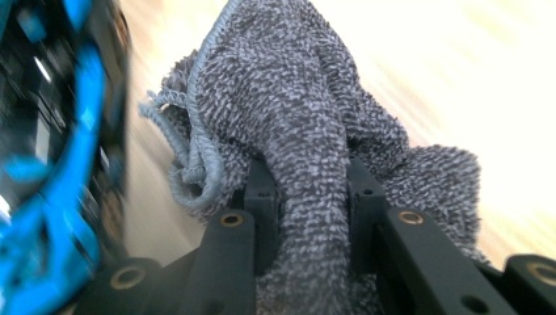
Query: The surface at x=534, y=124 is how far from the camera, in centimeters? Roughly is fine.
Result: about 16 cm
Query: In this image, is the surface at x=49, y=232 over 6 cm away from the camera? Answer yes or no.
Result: yes
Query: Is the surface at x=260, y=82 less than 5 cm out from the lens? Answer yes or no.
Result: no
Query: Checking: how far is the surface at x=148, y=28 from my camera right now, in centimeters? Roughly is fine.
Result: about 16 cm
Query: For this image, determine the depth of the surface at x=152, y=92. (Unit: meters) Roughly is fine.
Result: about 0.14 m
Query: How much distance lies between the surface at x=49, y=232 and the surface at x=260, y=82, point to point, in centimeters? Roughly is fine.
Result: about 8 cm
